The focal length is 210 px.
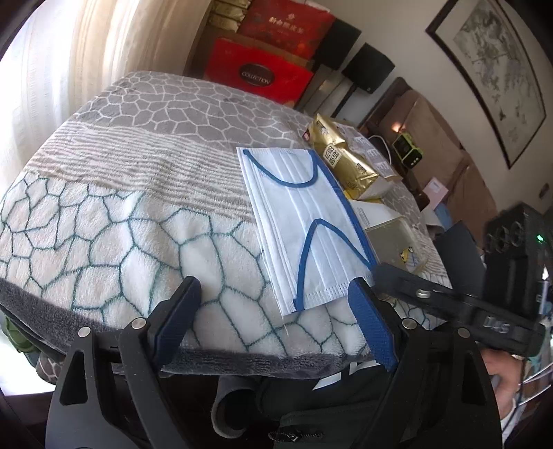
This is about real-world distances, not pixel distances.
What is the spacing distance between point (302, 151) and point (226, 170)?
98 millimetres

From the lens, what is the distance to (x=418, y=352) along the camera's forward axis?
0.170 ft

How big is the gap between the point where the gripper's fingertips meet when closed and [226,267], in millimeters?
31

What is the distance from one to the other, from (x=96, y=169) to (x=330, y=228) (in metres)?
0.204

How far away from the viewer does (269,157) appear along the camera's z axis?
219 millimetres

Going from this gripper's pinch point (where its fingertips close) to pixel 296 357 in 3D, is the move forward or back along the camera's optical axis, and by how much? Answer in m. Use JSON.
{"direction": "back", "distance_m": 0.019}

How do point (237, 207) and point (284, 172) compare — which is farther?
point (284, 172)

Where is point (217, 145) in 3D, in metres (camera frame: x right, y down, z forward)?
(-0.059, -0.080, 0.208)

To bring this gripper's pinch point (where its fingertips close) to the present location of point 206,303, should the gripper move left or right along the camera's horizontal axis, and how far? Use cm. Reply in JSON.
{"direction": "left", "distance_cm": 3.9}

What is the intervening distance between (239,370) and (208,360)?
1.8 centimetres

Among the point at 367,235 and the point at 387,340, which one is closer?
the point at 387,340

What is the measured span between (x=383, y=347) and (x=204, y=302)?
0.314ft

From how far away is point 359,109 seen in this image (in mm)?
1054

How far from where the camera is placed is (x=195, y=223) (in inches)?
5.63

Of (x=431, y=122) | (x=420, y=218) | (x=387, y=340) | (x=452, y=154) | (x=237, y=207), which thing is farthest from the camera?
(x=452, y=154)

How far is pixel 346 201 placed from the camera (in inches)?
7.92

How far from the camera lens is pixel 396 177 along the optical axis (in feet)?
0.900

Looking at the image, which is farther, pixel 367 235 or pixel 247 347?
pixel 367 235

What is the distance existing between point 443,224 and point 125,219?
1.252 metres

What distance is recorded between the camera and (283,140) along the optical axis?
10.17 inches

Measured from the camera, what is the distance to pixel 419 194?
0.564 metres

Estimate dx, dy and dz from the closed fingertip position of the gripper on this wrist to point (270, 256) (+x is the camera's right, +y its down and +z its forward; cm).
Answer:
(-0.2, -1.1, 2.0)

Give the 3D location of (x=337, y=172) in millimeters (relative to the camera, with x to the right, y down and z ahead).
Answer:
(82, -65, 264)

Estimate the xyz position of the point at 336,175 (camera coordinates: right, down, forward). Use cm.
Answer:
(8.1, -6.2, 26.8)

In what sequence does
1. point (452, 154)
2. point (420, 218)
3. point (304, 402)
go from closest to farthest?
point (304, 402)
point (420, 218)
point (452, 154)

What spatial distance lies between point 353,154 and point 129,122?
26.6cm

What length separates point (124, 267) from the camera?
100 mm
